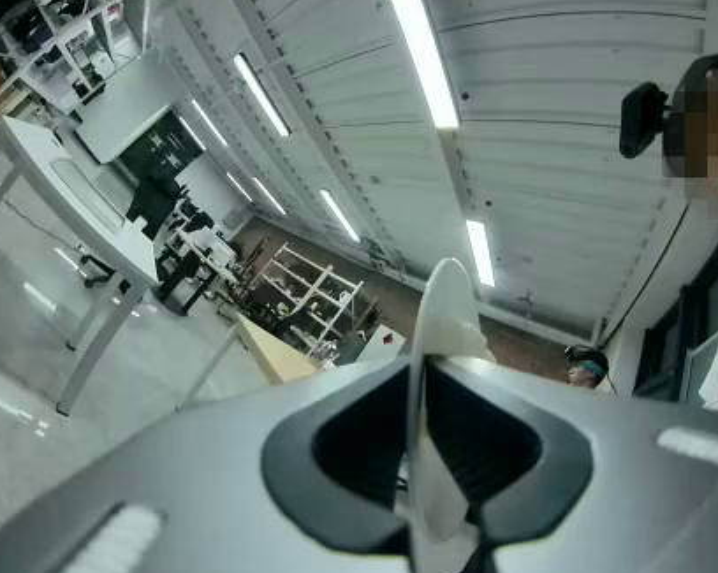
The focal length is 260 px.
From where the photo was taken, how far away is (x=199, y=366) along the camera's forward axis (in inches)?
97.51

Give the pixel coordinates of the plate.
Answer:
(439, 317)

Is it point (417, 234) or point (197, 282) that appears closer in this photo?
point (417, 234)

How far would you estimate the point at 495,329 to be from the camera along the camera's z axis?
348.1cm

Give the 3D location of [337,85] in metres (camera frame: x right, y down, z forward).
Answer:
(-0.297, -1.873, 2.102)

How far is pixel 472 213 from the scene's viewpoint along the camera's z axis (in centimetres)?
239.2

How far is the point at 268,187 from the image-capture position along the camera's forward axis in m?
4.91

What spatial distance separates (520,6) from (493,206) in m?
1.67

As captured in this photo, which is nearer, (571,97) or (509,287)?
(571,97)

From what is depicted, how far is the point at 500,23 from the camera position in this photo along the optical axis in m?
0.86

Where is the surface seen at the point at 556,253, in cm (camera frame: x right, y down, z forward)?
(188.7, -24.6, 209.9)

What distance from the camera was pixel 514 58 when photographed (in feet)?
3.22

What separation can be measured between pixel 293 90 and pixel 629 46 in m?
3.00

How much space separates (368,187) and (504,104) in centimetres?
221.1

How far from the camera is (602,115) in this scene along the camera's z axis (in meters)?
0.89

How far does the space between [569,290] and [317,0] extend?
12.395 ft

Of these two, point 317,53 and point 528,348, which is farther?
point 528,348

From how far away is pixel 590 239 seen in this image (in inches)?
66.34
